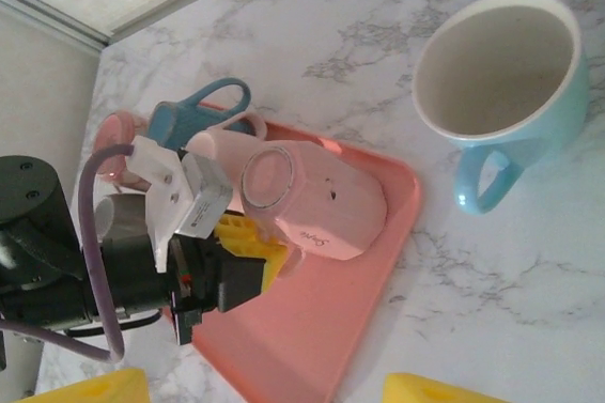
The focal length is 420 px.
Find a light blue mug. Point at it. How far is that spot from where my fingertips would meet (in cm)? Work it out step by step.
Where the fingertips would meet: pixel (265, 391), depth ≈ 9.3 cm
Light blue mug: pixel (501, 78), depth ≈ 27.6 cm
Ahead = object depth − fingertip depth = 27.6 − 9.3 = 18.3 cm
Right of the fingertips ≈ 15.8 cm
Down from the fingertips ≈ -13.6 cm
Total distance = √(ahead² + right² + down²) = √(18.3² + 15.8² + (-13.6)²) = 27.7 cm
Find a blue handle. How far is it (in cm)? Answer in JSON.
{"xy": [472, 160], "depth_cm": 23.2}
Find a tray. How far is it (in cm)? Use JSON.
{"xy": [282, 347], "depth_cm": 41.1}
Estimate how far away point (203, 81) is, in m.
0.584
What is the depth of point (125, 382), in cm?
8.2
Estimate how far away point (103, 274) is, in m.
0.236
